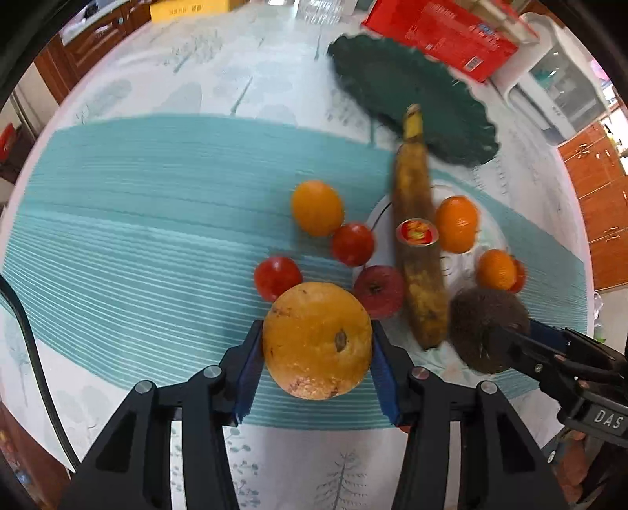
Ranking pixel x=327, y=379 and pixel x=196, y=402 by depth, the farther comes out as pixel x=327, y=379.
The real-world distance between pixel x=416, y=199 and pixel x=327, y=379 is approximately 12.6 centimetres.
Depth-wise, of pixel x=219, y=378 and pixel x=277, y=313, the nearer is pixel x=219, y=378.
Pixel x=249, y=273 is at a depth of 15.2 centimetres.
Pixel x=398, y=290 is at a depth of 13.9 centimetres.
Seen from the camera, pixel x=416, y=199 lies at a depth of 14.8 centimetres.
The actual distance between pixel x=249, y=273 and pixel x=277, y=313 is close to 6.2 centimetres.
